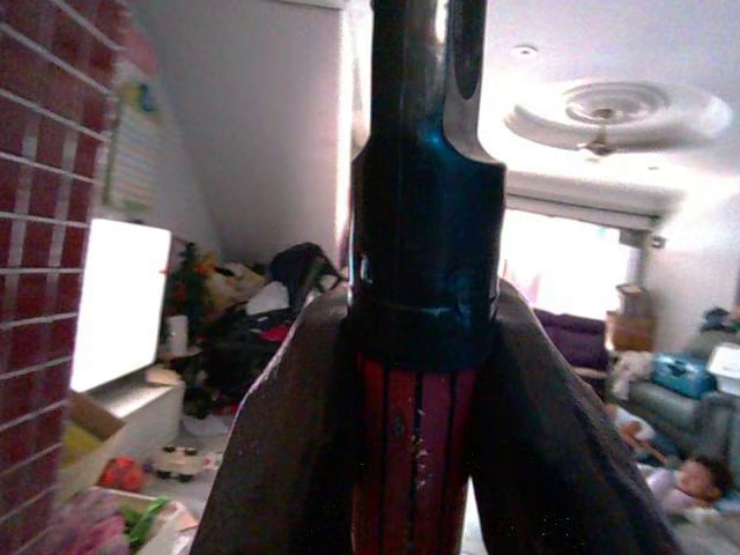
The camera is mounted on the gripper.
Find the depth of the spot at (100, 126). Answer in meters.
0.465 meters.
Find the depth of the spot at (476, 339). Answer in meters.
0.066 meters.
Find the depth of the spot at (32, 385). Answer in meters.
0.437 meters.
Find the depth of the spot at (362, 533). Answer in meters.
0.078 meters.
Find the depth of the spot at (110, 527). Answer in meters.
0.801 meters.
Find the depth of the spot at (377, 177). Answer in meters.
0.063 meters.
